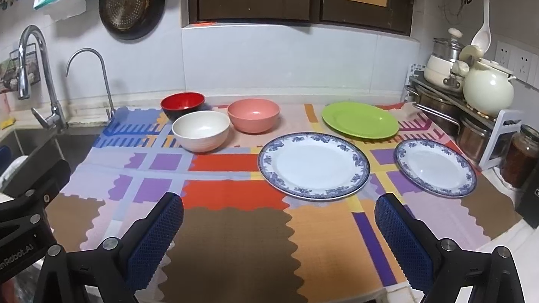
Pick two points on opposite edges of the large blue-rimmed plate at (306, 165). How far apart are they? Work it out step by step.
Physical size ≈ 21.0 cm
Opposite edges: (258, 164), (369, 168)
Apparent size = √((369 − 258)² + (168 − 164)²) = 111 px
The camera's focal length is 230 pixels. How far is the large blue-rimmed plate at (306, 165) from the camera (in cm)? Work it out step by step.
Distance = focal length × physical size ÷ apparent size = 230 × 21.0 ÷ 111 = 43.5 cm
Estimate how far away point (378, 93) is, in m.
0.726
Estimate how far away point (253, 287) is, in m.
0.225
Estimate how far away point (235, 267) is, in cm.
24.8
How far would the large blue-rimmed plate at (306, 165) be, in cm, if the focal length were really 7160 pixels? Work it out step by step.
Distance = focal length × physical size ÷ apparent size = 7160 × 21.0 ÷ 111 = 1354.6 cm
